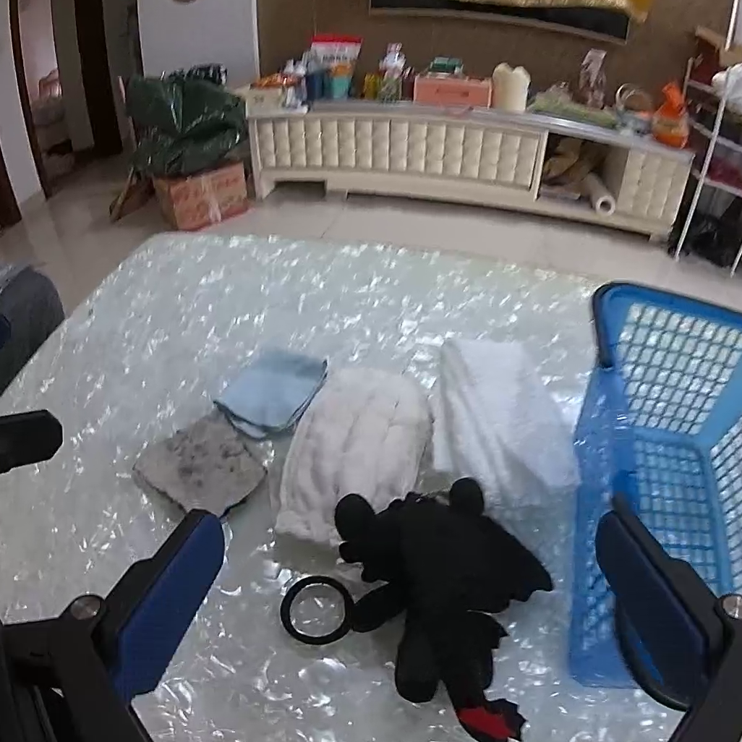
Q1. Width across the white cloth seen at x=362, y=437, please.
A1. around 0.092 m

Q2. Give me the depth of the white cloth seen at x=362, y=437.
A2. around 0.313 m

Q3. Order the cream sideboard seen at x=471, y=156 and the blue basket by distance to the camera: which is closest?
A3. the blue basket

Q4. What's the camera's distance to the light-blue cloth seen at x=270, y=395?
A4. around 0.361 m

